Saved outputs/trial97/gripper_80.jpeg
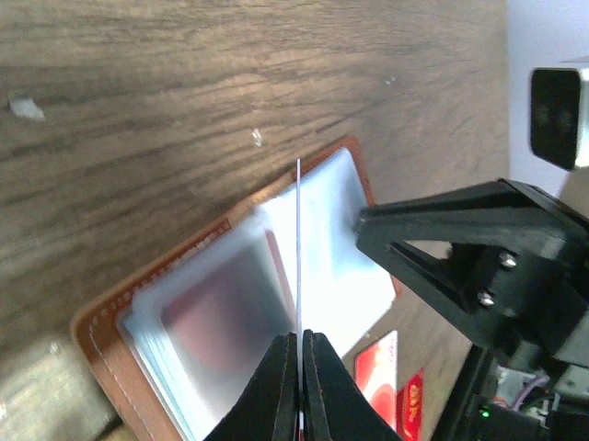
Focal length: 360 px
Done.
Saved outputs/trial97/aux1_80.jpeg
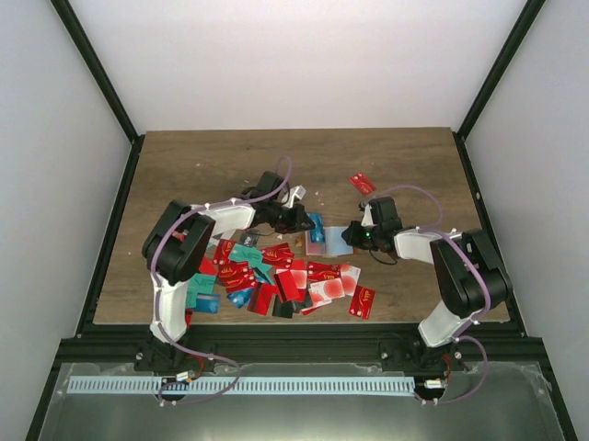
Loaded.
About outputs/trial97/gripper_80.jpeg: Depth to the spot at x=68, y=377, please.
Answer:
roughly 0.098 m
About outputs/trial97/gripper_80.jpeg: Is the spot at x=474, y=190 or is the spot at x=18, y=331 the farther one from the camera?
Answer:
the spot at x=474, y=190
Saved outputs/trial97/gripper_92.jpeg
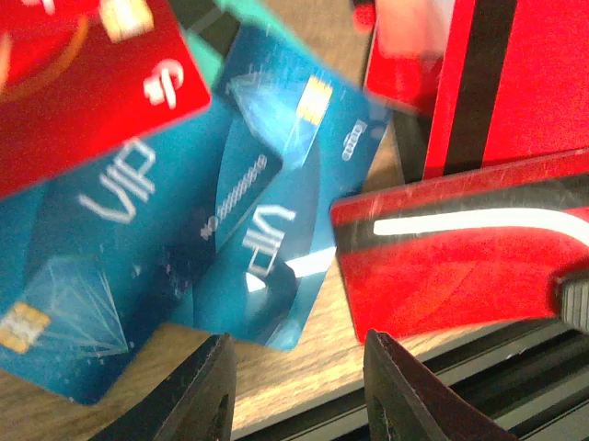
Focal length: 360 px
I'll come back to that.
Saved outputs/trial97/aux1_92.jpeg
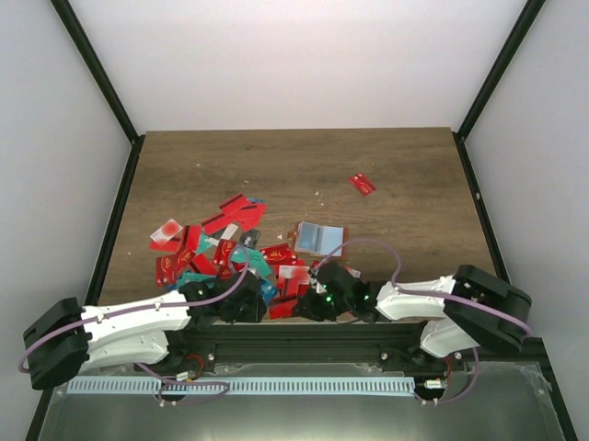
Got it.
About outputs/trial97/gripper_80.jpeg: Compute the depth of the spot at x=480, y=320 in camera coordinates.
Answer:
roughly 0.163 m
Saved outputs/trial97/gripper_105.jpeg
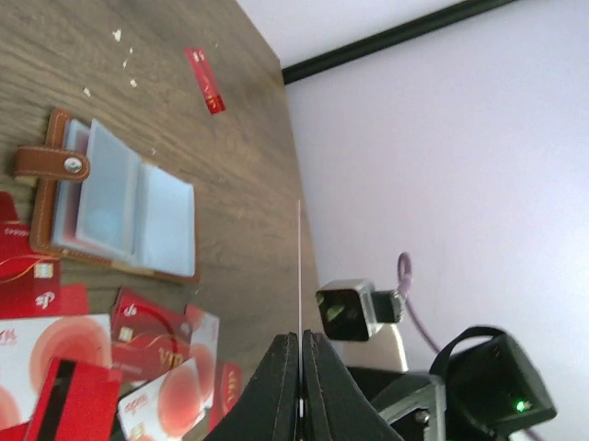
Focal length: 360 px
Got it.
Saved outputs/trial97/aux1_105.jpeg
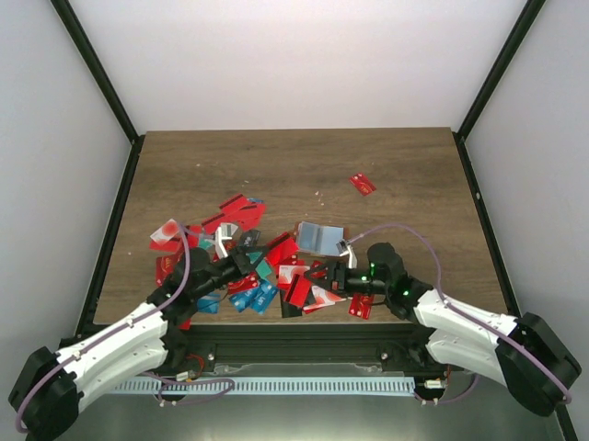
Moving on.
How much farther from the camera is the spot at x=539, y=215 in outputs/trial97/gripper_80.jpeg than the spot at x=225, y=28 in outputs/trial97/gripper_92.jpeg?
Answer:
0.054 m
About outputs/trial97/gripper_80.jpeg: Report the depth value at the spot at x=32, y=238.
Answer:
roughly 0.090 m
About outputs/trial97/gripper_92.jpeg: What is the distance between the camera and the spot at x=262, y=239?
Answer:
roughly 0.106 m
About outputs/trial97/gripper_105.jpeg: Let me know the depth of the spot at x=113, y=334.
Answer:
roughly 0.255 m
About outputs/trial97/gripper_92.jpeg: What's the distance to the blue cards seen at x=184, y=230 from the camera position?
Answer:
roughly 0.097 m
